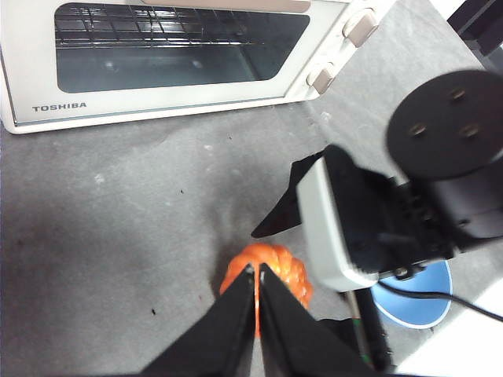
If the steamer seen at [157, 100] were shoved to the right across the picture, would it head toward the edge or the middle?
the middle
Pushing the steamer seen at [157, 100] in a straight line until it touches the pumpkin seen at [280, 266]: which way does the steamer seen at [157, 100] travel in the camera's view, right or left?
right
